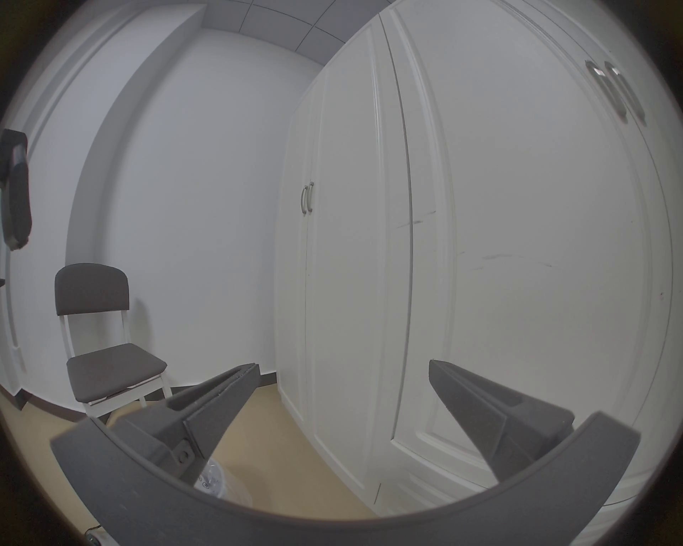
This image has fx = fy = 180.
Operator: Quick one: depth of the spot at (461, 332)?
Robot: about 22.6 centimeters
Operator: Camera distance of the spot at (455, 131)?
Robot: about 21.6 centimeters
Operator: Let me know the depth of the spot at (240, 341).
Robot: about 101.1 centimeters
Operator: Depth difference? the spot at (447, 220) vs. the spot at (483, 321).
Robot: about 4.3 centimeters
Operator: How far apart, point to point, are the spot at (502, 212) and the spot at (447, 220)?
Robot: about 8.0 centimeters
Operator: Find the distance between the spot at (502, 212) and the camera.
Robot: about 18.2 centimeters
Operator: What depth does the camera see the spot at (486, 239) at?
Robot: about 20.2 centimeters
